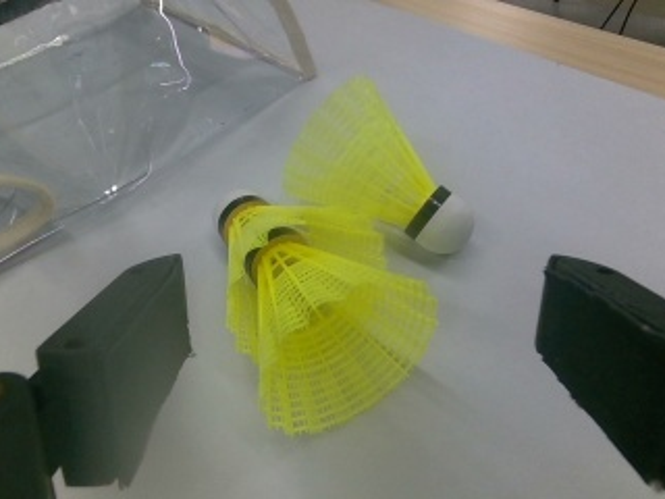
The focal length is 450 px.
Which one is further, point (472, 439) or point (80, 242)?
point (80, 242)

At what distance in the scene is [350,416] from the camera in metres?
0.16

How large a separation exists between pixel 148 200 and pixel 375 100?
0.425ft

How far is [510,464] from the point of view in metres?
0.15

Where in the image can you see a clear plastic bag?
(80, 94)

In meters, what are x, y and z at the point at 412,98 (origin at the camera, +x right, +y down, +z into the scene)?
(0.049, -0.093, 0.281)

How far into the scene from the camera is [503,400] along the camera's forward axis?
16.5 cm

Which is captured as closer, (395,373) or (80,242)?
(395,373)

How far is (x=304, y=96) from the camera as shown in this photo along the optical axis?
0.947ft

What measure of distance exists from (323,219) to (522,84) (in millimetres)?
193

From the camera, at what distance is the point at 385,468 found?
0.15 m

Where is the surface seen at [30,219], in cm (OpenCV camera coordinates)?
(-14.7, -1.5, 21.4)

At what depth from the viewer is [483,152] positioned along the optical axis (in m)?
0.25

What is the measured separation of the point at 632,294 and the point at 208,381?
0.14 meters

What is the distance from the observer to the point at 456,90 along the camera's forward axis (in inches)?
11.13

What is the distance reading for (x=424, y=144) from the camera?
25.3 centimetres

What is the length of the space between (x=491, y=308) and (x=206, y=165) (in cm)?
16.7

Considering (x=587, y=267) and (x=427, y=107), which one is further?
(x=427, y=107)
